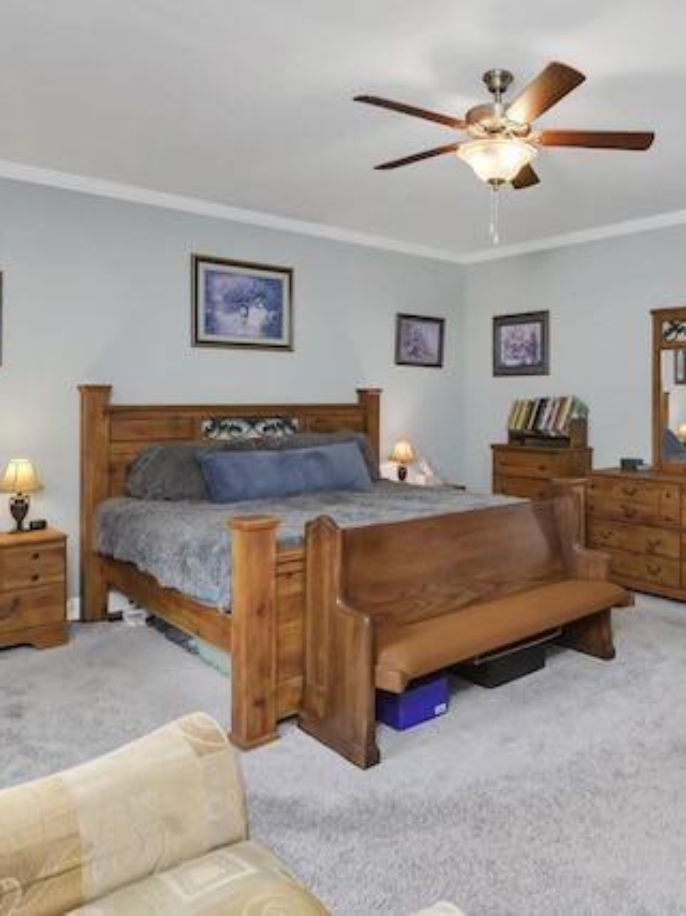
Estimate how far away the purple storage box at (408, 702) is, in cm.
311.7
